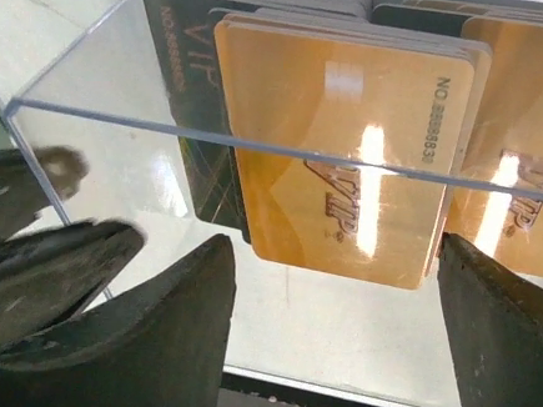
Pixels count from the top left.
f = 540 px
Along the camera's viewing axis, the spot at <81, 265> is 12.3cm out.
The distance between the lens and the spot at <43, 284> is 11.7cm.
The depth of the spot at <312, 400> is 33.6cm.
